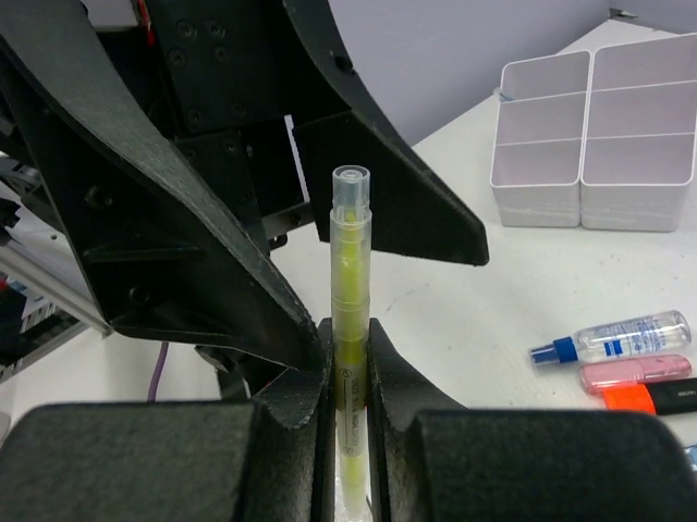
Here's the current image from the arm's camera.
Query: Euclidean distance, fingertips → the yellow pen at x=352, y=218? A rough figure will do. Don't use digits.
Result: Sixty-three millimetres.
